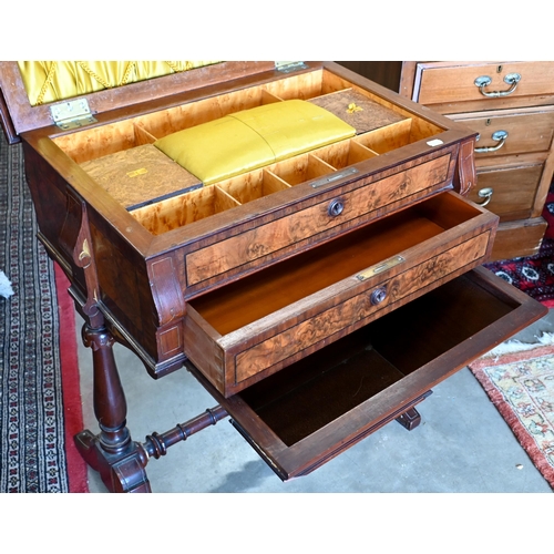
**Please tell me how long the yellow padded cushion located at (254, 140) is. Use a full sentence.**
In real life, the yellow padded cushion located at (254, 140) is about 23.5 cm long.

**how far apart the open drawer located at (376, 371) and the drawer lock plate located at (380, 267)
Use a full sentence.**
A straight line from the open drawer located at (376, 371) to the drawer lock plate located at (380, 267) would be 27.0 cm long.

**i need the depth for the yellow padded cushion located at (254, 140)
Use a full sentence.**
Relative to the camera, the yellow padded cushion located at (254, 140) sits at a depth of 146.2 cm.

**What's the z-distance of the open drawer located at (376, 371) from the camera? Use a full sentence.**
The camera is separated from the open drawer located at (376, 371) by 161.1 cm.

